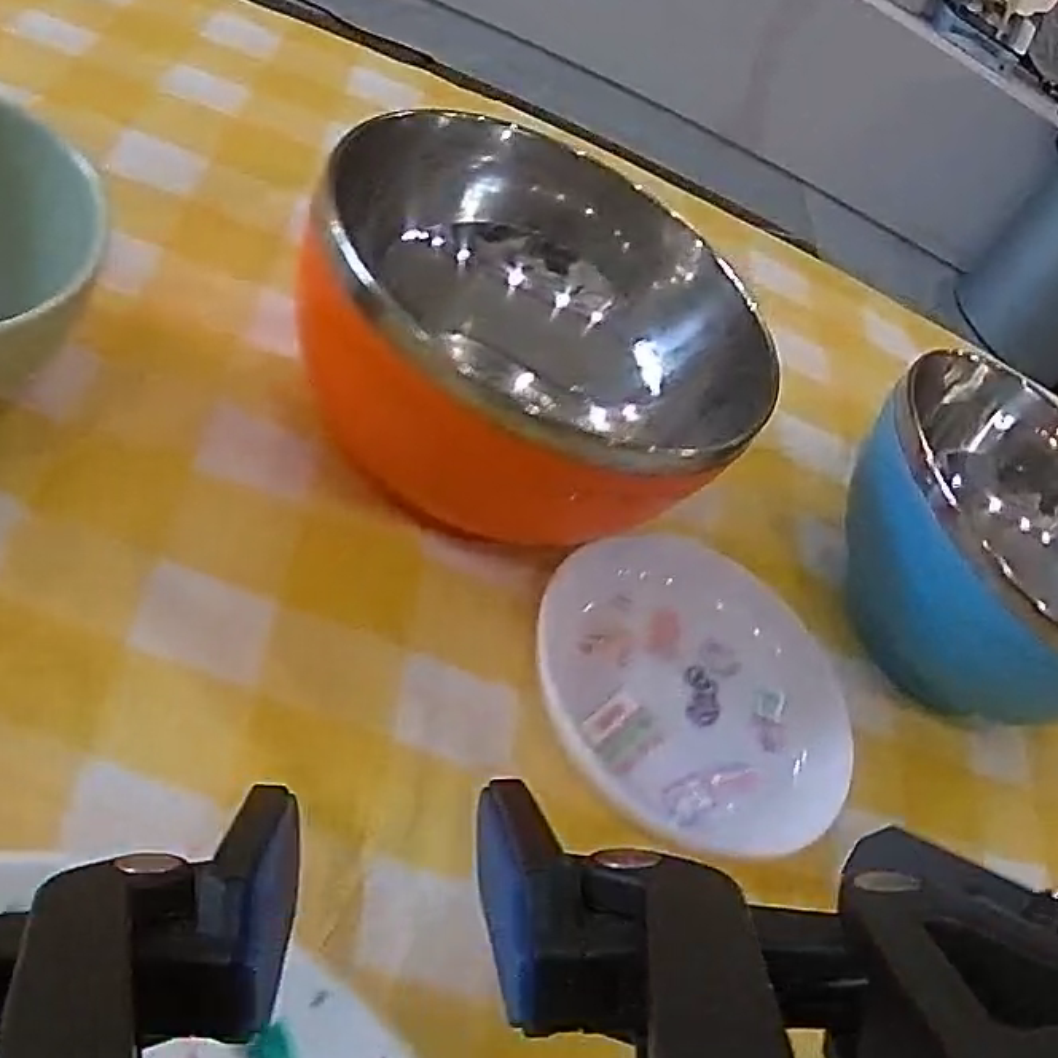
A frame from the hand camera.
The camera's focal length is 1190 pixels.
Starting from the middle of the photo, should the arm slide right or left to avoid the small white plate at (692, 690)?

left

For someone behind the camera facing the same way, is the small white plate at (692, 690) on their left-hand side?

no

